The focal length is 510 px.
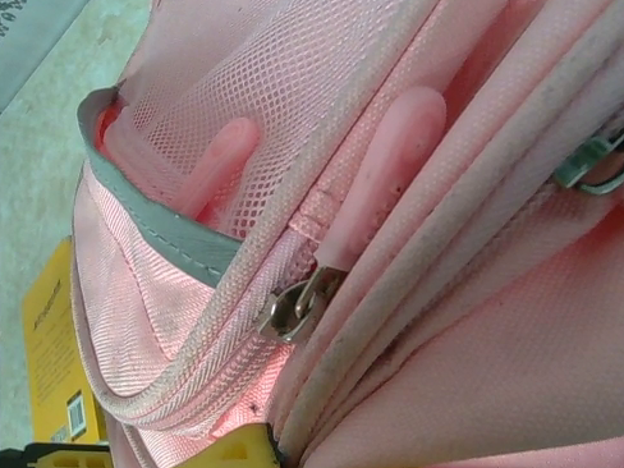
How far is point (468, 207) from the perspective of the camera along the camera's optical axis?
0.231ft

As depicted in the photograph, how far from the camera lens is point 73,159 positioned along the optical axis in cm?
54.0

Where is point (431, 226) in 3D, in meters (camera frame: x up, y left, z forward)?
(0.001, -0.017, 0.071)

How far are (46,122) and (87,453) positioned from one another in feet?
1.671

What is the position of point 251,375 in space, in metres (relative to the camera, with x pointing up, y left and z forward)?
(-0.026, 0.011, 0.090)

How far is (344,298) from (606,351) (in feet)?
0.122

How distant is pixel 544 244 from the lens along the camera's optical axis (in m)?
0.076

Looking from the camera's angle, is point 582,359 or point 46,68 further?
point 46,68

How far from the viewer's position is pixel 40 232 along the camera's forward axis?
1.940 ft

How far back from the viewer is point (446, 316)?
7.7 cm

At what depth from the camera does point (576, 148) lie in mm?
71

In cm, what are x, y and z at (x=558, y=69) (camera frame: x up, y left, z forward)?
(2.1, -3.2, 6.7)

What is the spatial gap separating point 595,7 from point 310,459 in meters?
0.073

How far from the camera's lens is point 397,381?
0.248ft

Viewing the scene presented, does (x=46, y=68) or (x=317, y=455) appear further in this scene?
(x=46, y=68)

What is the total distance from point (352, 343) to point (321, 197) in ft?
0.080

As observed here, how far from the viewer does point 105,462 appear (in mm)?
208

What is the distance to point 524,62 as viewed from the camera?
0.229 feet

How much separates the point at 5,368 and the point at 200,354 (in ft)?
2.265

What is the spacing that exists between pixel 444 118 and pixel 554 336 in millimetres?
37

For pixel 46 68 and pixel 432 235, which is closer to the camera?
pixel 432 235
